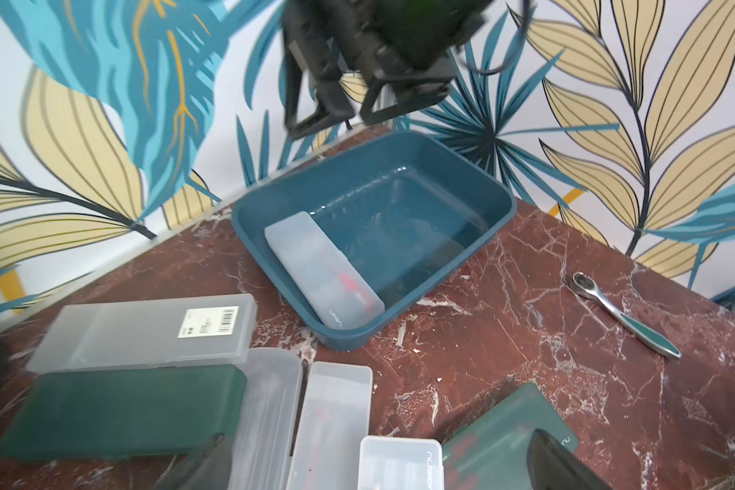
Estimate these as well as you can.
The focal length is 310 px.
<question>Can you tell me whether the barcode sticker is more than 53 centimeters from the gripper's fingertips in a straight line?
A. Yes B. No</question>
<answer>B. No</answer>
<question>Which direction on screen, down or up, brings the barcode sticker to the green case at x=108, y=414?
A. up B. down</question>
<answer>B. down</answer>
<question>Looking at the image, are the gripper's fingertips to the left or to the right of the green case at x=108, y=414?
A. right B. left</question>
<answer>A. right</answer>
